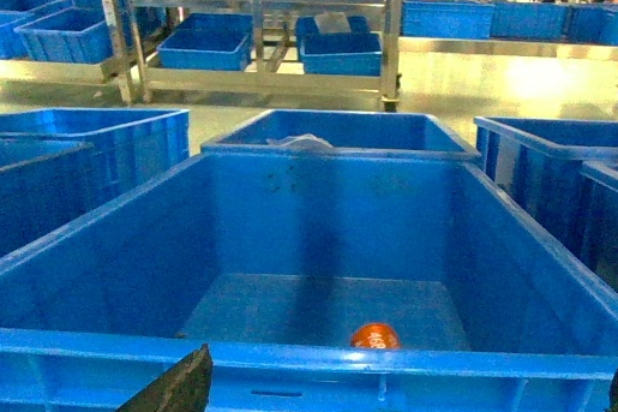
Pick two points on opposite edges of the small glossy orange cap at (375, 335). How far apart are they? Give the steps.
True span ~ 4.1 cm
Edges: (353, 335), (399, 335)
Span in the image = 399 - 353 = 46 px
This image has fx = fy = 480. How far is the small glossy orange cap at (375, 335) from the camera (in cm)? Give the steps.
Depth = focal length * true span / span in the image = 480 * 4.1 / 46 = 42.8 cm
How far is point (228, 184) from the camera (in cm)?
57.8
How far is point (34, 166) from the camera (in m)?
0.501
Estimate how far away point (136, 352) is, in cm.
17.9
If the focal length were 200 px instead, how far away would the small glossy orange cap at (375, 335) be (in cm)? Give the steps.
Depth = focal length * true span / span in the image = 200 * 4.1 / 46 = 17.8 cm
